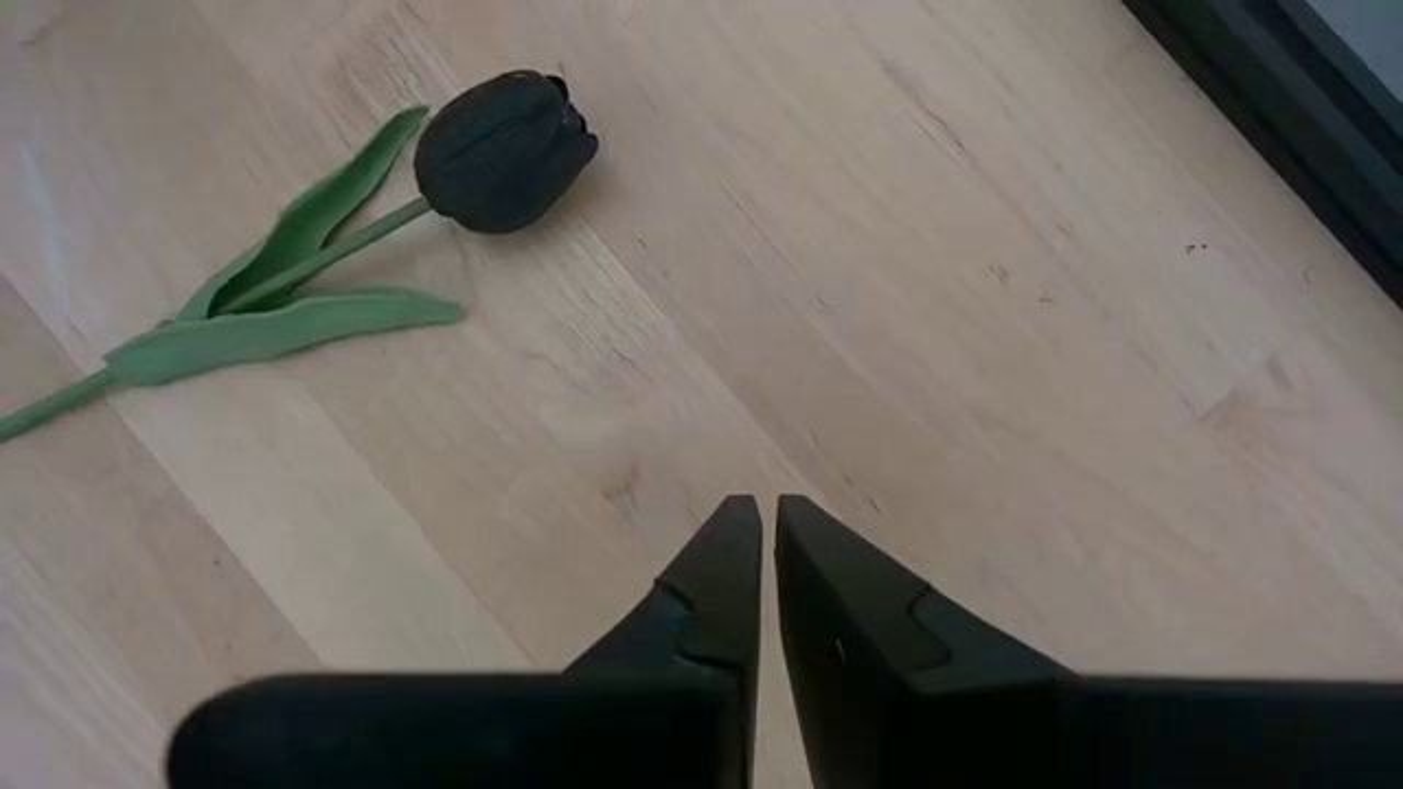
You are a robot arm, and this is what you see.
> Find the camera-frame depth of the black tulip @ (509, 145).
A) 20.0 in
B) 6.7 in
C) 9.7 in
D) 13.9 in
B
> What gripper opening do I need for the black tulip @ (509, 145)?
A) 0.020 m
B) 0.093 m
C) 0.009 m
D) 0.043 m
D
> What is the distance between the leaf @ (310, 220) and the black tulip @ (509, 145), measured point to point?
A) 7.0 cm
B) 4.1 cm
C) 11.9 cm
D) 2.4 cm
A
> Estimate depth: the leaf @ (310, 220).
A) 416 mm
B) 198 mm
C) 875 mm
B
